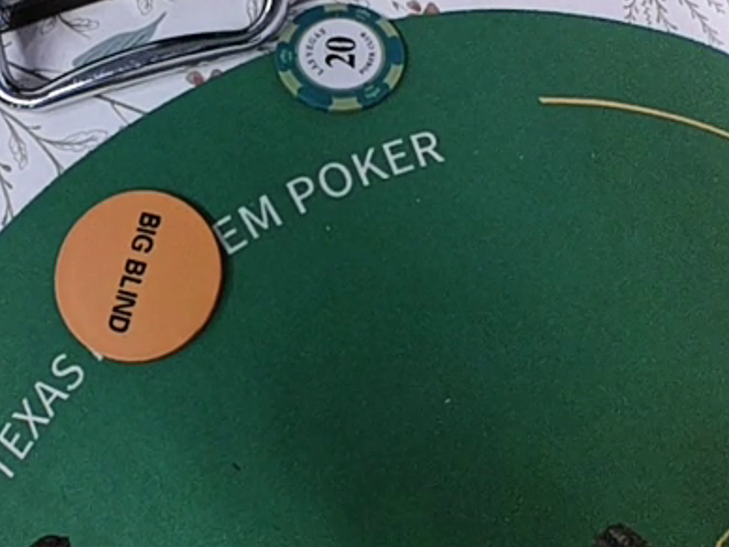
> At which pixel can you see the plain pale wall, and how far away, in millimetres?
no plain pale wall in view
> How far is it from the surface at (149, 234) over to the surface at (66, 190)?
33 millimeters
> Point to an orange BIG BLIND disc, then give the depth in millimetres.
(139, 275), 169 millimeters
